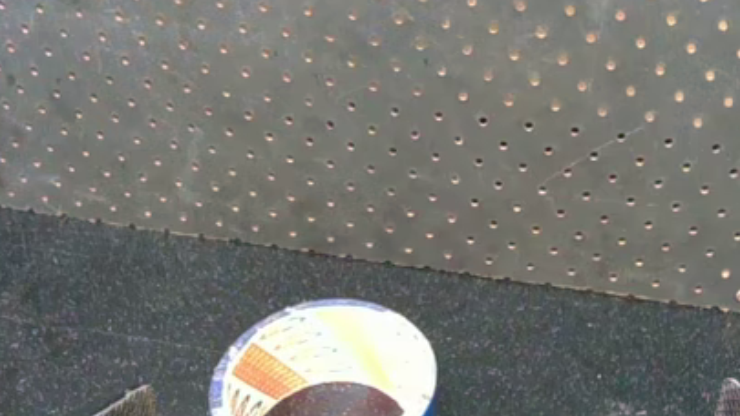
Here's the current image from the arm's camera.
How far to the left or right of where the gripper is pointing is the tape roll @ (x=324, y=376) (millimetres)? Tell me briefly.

Estimate: 58 millimeters left.

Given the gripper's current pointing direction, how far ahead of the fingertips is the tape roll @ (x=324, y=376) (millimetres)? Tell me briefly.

143 millimeters forward.

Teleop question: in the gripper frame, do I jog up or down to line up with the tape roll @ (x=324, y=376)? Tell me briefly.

It's down.

